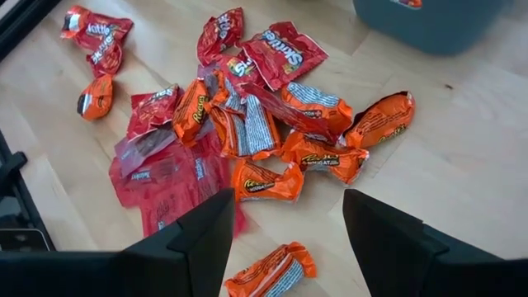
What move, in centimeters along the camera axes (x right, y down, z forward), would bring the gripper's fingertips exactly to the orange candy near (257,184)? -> (-1.7, 1.1, 12.0)
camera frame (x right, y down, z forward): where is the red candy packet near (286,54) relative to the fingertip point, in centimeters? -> (1.2, -11.8, 16.9)
